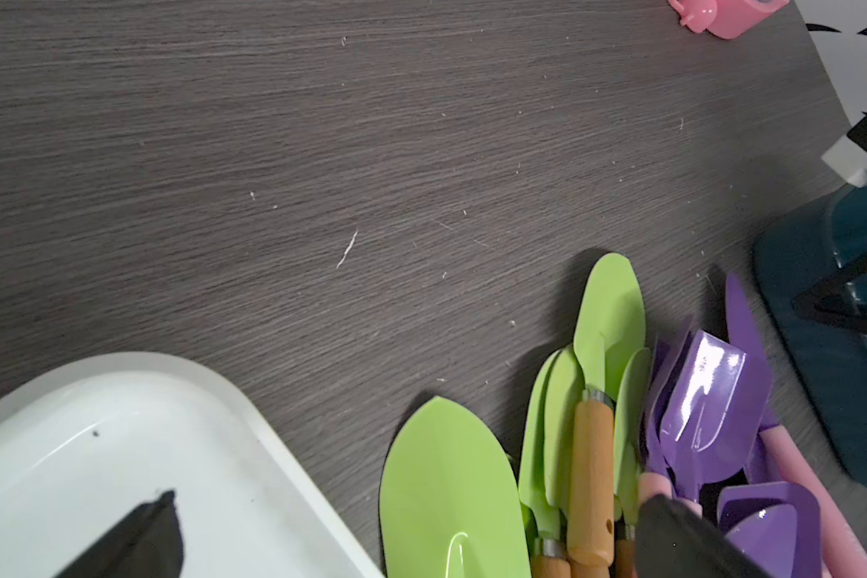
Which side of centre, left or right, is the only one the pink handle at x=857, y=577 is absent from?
Left.
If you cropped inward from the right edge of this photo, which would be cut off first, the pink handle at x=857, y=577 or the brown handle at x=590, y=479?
The pink handle.
